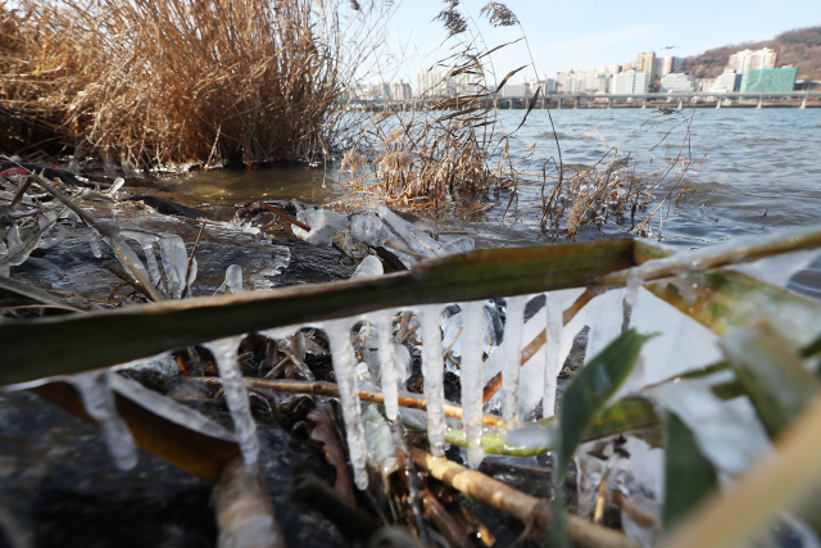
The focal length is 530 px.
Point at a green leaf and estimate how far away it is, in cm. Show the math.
Location: (594, 392)
Opposite edges: (557, 476), (634, 330)
Span in the image = √((634 - 557)² + (476 - 330)²) = 165 px
Physical span ≈ 5.8 cm
Depth = focal length · physical span / span in the image = 530 · 5.8 / 165 = 18.6 cm
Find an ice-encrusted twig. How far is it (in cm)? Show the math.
Location: (334, 393)
Opposite edges: (185, 377), (503, 419)
Span in the image = √((503 - 185)² + (419 - 377)²) = 321 px
Physical span ≈ 20.0 cm
Depth = focal length · physical span / span in the image = 530 · 20.0 / 321 = 33.0 cm
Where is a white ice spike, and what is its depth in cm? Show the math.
Location: (349, 395)
Opposite edges: (338, 320), (363, 489)
Span in the image = √((363 - 338)² + (489 - 320)²) = 171 px
Physical span ≈ 8.3 cm
Depth = focal length · physical span / span in the image = 530 · 8.3 / 171 = 25.7 cm
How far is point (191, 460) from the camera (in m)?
0.240
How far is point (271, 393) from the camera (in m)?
0.332
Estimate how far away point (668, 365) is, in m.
0.234
